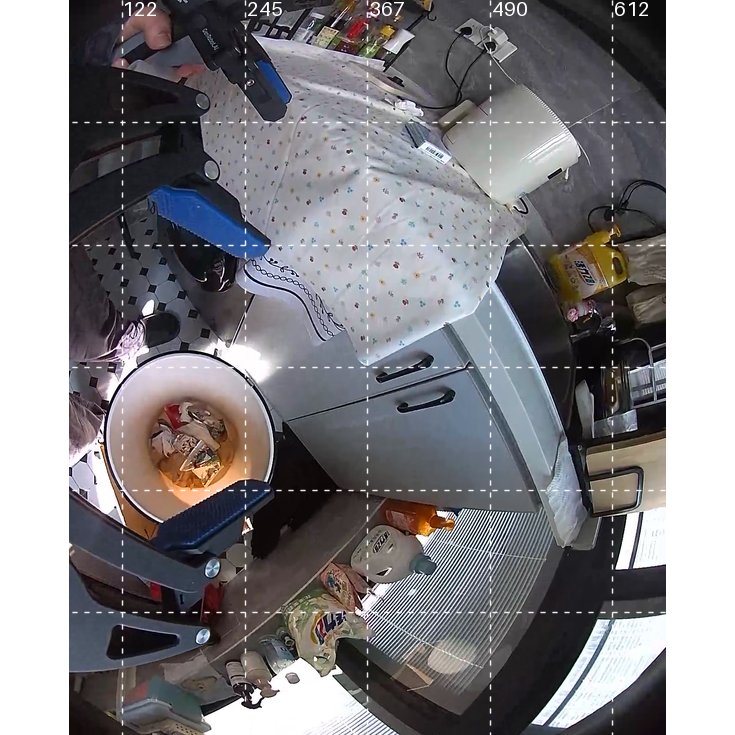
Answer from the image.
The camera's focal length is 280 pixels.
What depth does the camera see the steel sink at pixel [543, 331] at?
approximately 56.8 centimetres
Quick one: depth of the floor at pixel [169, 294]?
approximately 94.3 centimetres
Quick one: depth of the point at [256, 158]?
approximately 32.0 centimetres
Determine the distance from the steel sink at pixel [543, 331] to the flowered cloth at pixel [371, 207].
approximately 54.0 centimetres
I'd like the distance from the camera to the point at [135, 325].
approximately 76.3 centimetres
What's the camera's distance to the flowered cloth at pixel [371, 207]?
approximately 27.6 centimetres
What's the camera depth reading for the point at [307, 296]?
approximately 46.4 centimetres
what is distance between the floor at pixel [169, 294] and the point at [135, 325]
approximately 23.2 centimetres
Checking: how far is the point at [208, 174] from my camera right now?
approximately 6.2 centimetres
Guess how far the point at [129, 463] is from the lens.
approximately 29.8 centimetres
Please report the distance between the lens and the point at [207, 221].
approximately 7.4 centimetres
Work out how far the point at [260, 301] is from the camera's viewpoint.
approximately 61.7 centimetres
